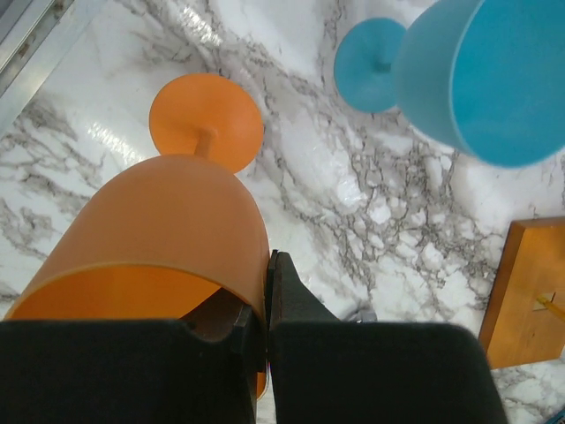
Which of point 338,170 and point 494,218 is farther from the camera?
point 494,218

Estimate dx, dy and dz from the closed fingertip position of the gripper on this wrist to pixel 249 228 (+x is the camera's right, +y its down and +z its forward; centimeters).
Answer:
(-0.6, -1.5, -2.7)

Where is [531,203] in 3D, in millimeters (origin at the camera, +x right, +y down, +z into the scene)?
(276, -14, 383)

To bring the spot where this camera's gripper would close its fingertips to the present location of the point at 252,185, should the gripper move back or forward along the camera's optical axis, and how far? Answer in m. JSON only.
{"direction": "forward", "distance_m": 0.170}

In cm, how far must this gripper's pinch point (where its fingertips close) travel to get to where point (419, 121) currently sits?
11.0

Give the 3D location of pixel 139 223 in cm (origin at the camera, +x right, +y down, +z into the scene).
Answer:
(-4.1, 0.2, 9.7)

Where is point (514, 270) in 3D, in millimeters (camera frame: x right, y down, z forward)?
(262, 62, 392)

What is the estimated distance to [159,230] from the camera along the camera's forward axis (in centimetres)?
9.5

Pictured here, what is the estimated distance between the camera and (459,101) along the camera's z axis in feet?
0.702

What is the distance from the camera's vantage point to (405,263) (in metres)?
0.387

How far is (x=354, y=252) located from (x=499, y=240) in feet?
0.579

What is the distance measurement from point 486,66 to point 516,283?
0.305 meters

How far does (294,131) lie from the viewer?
0.306 metres

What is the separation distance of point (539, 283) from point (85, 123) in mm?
506

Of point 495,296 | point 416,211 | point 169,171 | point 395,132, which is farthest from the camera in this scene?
point 495,296

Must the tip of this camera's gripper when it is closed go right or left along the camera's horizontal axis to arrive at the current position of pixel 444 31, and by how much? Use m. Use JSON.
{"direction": "right", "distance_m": 0.075}

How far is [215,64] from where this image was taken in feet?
0.898

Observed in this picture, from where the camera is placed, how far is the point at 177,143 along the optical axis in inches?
8.99

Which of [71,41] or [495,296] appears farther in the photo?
[495,296]

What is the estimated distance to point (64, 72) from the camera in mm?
259

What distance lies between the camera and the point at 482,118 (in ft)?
0.683

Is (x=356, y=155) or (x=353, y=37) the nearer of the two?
(x=353, y=37)

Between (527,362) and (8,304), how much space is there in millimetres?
620

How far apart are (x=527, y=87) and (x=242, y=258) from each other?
18.4 cm

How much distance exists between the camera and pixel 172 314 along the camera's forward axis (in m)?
0.140

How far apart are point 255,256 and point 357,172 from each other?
238 millimetres

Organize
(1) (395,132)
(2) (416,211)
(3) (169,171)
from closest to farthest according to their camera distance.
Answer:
(3) (169,171) → (1) (395,132) → (2) (416,211)
